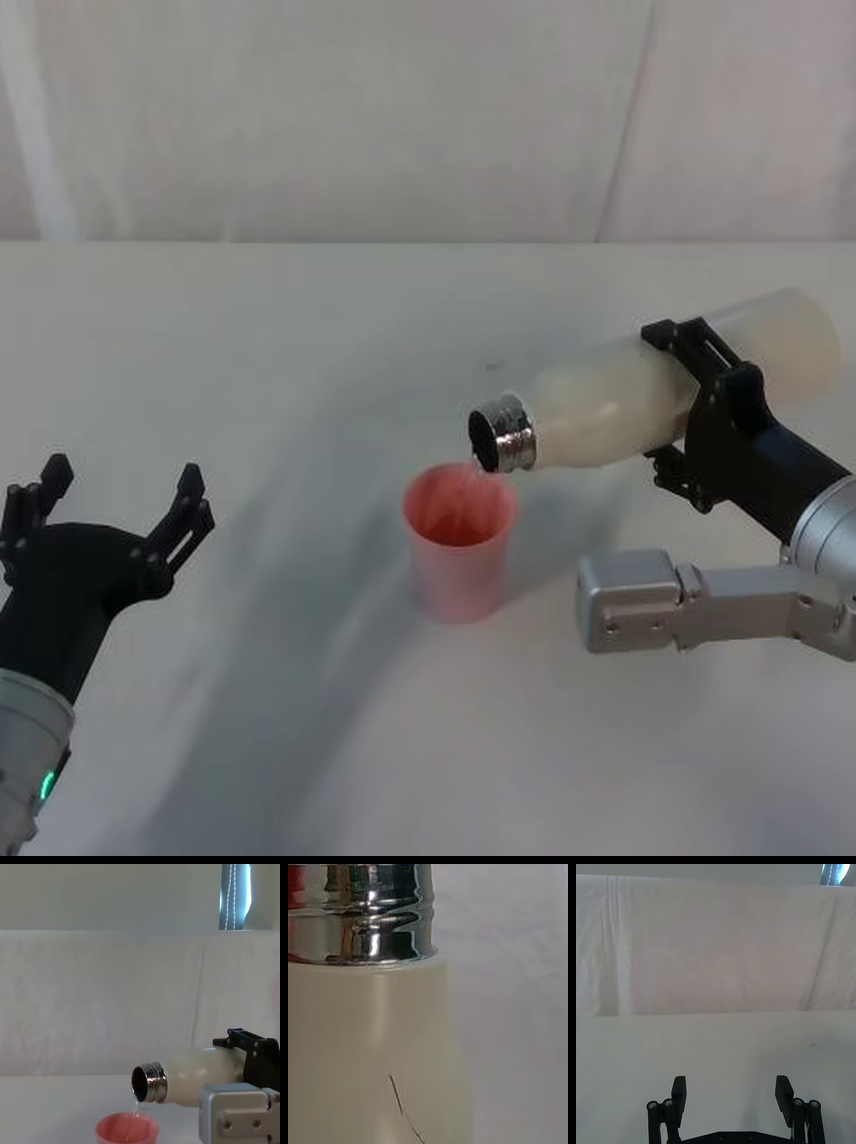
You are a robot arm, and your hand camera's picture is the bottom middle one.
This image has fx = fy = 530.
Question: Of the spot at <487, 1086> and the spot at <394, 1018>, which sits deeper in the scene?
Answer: The spot at <487, 1086>

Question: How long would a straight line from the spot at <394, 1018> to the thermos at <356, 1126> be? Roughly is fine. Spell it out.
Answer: Twenty-six millimetres

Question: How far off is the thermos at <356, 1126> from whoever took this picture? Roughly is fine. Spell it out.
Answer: One hundred eighteen millimetres

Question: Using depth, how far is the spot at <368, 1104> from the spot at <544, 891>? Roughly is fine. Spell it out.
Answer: Five hundred thirty-one millimetres

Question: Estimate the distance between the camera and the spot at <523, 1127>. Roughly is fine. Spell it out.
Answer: Five hundred fifty-six millimetres

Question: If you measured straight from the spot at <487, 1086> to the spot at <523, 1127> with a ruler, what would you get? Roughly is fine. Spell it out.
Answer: Fifty-five millimetres

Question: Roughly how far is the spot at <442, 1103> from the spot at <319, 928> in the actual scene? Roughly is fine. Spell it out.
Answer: Fifty millimetres

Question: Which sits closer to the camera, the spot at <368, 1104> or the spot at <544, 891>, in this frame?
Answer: The spot at <368, 1104>

